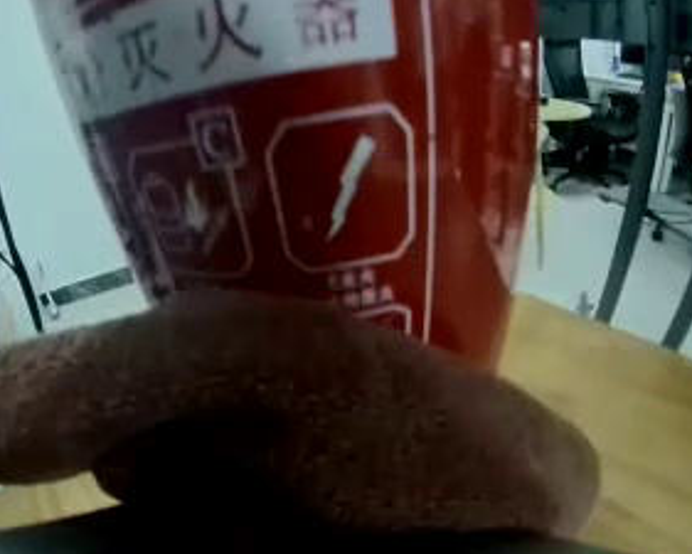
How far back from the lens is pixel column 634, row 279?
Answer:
I'd say 156.6 cm.
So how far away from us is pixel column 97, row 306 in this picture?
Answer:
192.6 cm from the camera.
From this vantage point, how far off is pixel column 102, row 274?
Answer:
It's about 198.7 cm away.
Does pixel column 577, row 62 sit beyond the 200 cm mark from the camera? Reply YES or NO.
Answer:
YES
